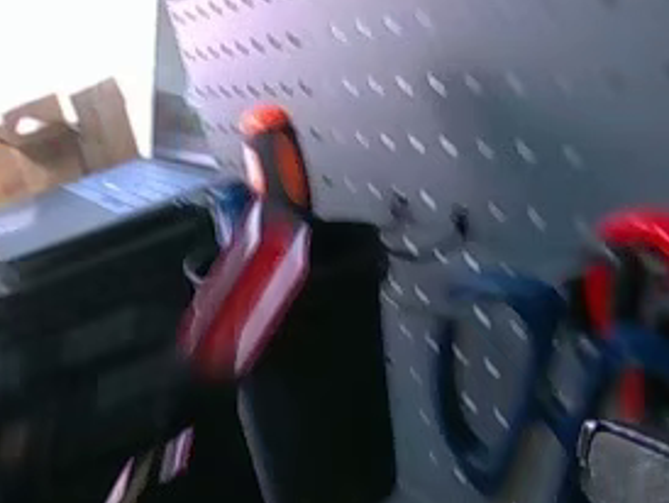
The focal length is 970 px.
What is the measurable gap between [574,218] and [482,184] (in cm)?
5.2

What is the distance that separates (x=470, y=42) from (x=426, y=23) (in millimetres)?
30

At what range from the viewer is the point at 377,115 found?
43.5 cm

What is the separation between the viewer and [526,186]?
1.137ft

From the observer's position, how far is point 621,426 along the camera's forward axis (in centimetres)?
10.9

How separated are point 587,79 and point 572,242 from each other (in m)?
0.05

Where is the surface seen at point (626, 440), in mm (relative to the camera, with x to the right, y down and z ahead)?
(31, 20, 107)

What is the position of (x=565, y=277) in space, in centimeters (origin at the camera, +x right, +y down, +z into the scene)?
(7.3, 0.9, 33.0)

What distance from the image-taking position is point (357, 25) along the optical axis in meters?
0.43

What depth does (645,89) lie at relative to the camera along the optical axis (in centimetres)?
28.8

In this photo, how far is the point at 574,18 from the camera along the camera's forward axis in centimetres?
30.5

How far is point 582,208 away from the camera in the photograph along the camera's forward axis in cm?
32.1

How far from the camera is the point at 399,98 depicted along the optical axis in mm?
412

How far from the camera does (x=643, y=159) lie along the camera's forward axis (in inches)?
11.58

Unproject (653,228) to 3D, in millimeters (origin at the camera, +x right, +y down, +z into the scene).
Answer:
(87, -5, 289)
